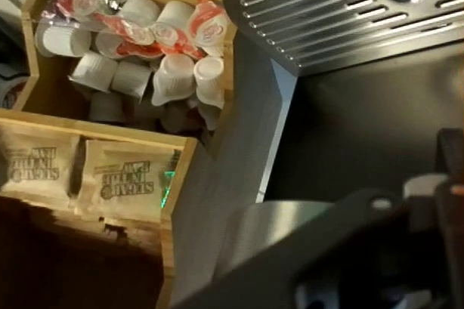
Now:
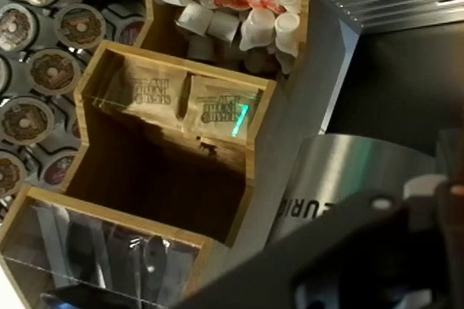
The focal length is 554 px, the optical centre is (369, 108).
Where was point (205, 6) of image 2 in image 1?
[105, 55]
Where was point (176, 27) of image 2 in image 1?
[71, 84]
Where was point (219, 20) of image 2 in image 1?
[125, 71]
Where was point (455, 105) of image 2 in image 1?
[417, 149]
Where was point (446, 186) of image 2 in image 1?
on the gripper
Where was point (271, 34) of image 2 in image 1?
[190, 84]
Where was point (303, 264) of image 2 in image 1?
on the gripper
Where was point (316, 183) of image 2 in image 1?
hidden
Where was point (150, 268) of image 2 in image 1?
out of view
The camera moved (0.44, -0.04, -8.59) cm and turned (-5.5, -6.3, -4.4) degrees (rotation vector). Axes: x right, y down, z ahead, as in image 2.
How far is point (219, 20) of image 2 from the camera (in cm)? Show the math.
Match in image 1: (125, 71)
Lens distortion: small
Without the rotation = (125, 71) rotated by (5.5, 6.3, 4.4) degrees = (198, 4)
Parallax in x = 198 - 219 = -21 px
Pixels from centre = 198 - 369 = -171 px
Depth = (focal length × move right - pixels from centre × move ahead) / parallax = (554 × 0.44 - (-171) × (-8.59)) / (-21) = (243.76 - 1468.89) / (-21) = -1225.13 / (-21) = 58.3 cm
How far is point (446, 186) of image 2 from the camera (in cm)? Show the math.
Match in image 1: it moves with the camera, so can't triangulate
Depth by eye ≈ 13.1 cm
